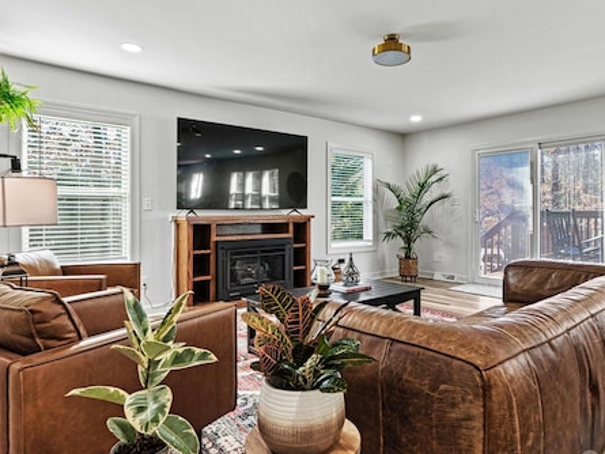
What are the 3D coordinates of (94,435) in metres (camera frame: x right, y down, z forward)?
(-0.62, 0.63, 1.38)

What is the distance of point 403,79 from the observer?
158 inches

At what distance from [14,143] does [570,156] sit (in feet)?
18.6

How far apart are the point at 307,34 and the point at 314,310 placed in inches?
97.2

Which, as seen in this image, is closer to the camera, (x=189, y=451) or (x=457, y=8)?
(x=189, y=451)

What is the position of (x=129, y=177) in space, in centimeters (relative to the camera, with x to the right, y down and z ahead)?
(-167, -49, 432)

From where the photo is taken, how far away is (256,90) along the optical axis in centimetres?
448

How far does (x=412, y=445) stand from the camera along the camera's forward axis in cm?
117

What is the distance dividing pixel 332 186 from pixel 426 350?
491 centimetres

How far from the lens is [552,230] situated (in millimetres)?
4939

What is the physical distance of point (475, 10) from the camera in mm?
2549

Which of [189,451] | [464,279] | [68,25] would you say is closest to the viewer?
[189,451]

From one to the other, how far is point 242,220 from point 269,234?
17.6 inches

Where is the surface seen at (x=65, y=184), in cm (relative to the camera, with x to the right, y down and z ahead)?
(-210, -39, 401)

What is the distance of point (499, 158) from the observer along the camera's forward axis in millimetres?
5481

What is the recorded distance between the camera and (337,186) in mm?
6045

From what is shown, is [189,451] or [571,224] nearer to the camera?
[189,451]

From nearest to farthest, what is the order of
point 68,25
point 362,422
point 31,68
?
point 362,422 → point 68,25 → point 31,68

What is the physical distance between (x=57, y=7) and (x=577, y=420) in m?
3.41

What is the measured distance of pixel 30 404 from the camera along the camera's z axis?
1.23 m

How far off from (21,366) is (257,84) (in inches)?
140

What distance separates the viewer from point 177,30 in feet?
10.00

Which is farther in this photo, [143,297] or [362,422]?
[143,297]
